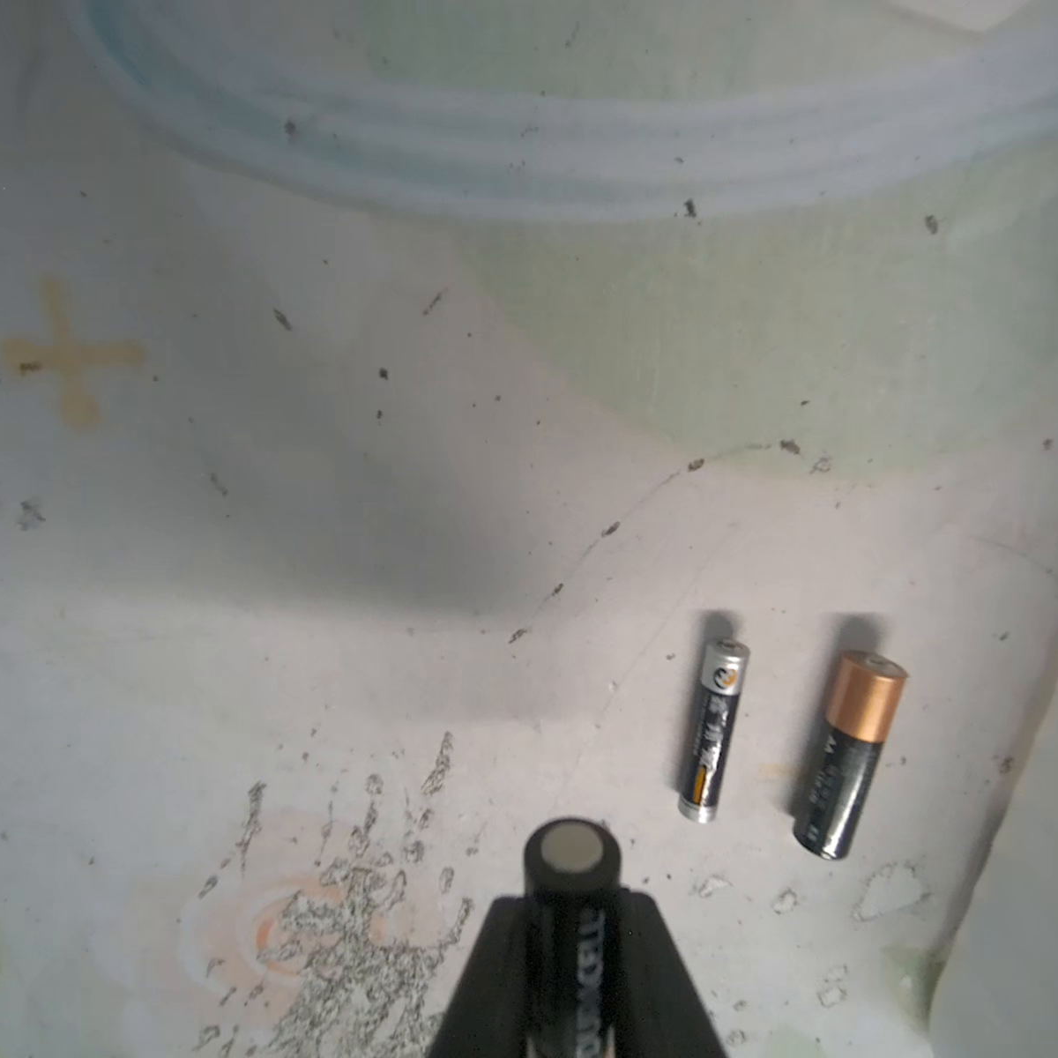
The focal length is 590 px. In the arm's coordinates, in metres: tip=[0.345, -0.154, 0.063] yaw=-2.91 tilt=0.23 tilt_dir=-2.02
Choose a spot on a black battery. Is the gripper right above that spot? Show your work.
Black battery: pixel (572, 860)
Where the gripper would land: (571, 900)
Gap right in the image ≈ -0.002 m
Gap up in the image ≈ 0.015 m
Image right, in the arm's axes = (cos(yaw), sin(yaw)) = (cos(-2.91), sin(-2.91)) = (-0.973, -0.230)
Image up, in the arm's axes = (-sin(yaw), cos(yaw)) = (0.230, -0.973)
Move = gap right × image right + gap up × image up = -0.002 × (-0.973, -0.230) + 0.015 × (0.230, -0.973) = (0.005, -0.014) m
Goal = tip + move = (0.345, -0.154) + (0.005, -0.014) = (0.350, -0.168) m
Length of the move = √(0.005² + (-0.014)²) = 0.015 m
Lined up (within 0.02 m)? 0.015 < 0.02, so yes
